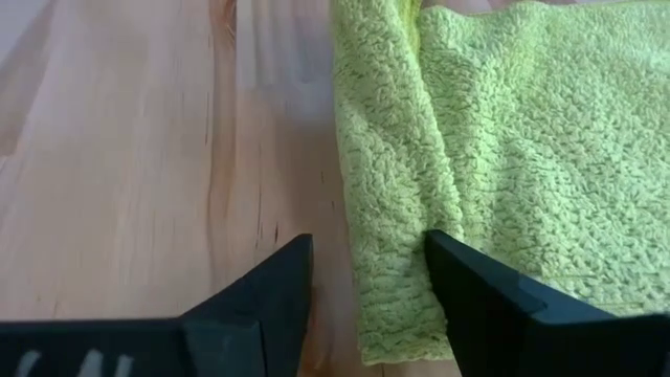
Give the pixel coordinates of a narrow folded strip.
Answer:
(382, 157)

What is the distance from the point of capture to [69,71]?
5.35 inches

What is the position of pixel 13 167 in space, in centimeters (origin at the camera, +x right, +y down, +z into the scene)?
(-11.2, -0.8, 11.5)

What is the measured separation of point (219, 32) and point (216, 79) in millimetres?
25

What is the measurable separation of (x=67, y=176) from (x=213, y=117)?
53mm

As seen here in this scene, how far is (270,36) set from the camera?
142 mm

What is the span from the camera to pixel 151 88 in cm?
13.2

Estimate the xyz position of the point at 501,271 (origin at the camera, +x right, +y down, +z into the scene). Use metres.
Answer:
(0.036, 0.018, 0.076)

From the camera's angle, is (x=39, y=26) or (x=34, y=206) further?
(x=39, y=26)

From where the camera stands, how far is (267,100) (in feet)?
0.422

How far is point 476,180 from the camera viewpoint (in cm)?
12.6

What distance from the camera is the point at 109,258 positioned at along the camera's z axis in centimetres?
10.5

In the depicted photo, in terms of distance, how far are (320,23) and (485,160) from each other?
3.54 inches

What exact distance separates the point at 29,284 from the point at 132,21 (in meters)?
0.112

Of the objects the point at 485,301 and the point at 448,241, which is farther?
the point at 448,241

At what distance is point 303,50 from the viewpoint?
14.0 centimetres

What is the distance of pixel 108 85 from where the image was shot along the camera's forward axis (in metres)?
0.134

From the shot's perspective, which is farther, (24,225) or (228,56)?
(228,56)
